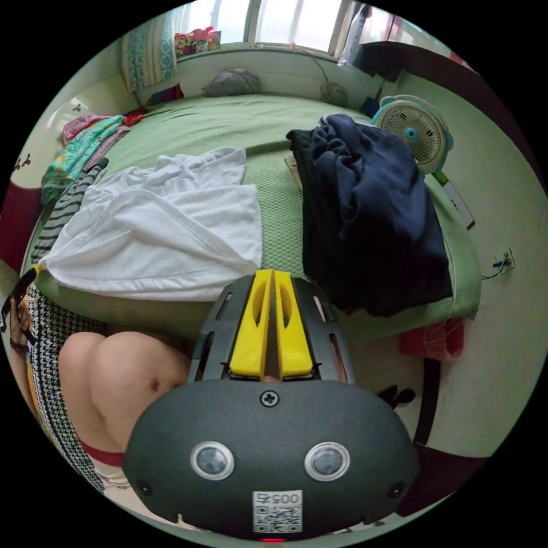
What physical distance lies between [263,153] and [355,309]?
0.349 metres

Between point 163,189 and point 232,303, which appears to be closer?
point 232,303

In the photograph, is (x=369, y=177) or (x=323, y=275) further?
(x=323, y=275)

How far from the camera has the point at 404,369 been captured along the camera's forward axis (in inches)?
22.56

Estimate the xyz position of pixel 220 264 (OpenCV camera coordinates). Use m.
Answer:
(-0.069, -0.016, 0.193)

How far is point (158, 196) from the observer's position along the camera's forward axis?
22.3cm

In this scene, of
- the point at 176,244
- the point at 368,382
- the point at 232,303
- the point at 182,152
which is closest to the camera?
the point at 232,303

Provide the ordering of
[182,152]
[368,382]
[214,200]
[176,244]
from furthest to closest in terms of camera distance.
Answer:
[368,382], [182,152], [214,200], [176,244]

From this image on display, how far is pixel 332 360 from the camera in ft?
0.201

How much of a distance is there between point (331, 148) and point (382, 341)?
792mm

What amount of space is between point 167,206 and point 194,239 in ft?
0.324

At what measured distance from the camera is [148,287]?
18.3 cm

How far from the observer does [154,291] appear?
0.183 m

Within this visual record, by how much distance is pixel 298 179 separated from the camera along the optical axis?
25.7cm

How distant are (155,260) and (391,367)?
95.9 centimetres

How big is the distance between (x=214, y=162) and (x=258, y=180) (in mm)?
104

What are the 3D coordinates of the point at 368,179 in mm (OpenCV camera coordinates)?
(73, -76, 99)

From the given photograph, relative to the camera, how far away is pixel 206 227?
0.696ft

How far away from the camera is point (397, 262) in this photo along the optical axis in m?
0.109

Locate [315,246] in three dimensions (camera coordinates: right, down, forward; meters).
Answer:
(0.048, -0.036, 0.186)

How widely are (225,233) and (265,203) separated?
87 mm

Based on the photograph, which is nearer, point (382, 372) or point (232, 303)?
point (232, 303)

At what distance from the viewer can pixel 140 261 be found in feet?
0.622
